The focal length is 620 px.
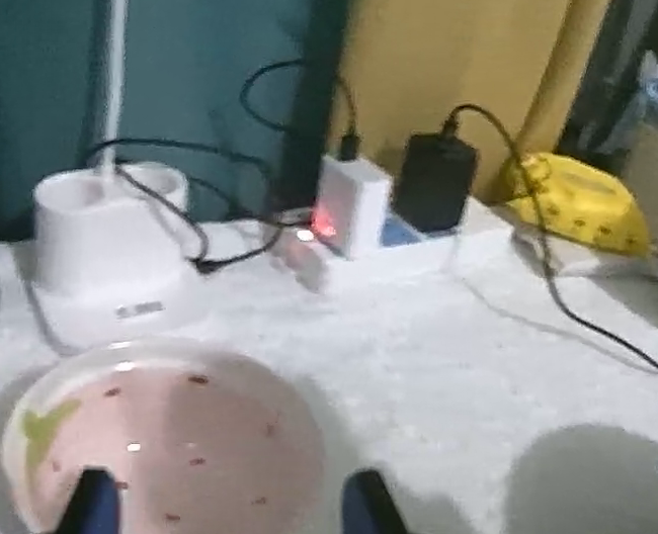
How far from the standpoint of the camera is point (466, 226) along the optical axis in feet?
1.539

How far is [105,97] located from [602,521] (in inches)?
13.93

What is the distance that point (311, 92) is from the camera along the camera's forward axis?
1.434ft

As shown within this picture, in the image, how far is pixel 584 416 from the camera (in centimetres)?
35.1

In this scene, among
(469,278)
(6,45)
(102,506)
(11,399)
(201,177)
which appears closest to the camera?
(102,506)

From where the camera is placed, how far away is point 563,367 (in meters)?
0.387

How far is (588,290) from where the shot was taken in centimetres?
47.4

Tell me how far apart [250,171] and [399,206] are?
11.2 cm

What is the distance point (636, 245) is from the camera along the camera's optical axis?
0.490 meters

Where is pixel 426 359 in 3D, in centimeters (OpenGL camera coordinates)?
(5.9, -5.4, -36.9)

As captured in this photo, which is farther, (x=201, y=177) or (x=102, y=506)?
(x=201, y=177)

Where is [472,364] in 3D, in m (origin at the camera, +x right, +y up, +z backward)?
(0.089, -0.058, -0.374)

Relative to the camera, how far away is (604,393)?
37.1 cm

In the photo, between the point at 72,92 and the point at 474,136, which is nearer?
the point at 72,92

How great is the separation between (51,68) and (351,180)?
0.189 meters

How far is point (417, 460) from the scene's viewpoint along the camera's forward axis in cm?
29.8

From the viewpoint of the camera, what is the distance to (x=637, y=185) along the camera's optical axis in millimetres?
565

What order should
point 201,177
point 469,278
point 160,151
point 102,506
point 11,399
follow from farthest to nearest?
point 469,278, point 201,177, point 160,151, point 11,399, point 102,506

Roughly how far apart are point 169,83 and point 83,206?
0.316 feet

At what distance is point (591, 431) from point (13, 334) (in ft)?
1.116

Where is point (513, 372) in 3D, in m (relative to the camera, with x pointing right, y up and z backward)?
(0.117, -0.063, -0.374)

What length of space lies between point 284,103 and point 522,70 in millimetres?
194

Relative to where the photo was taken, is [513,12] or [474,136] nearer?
[513,12]
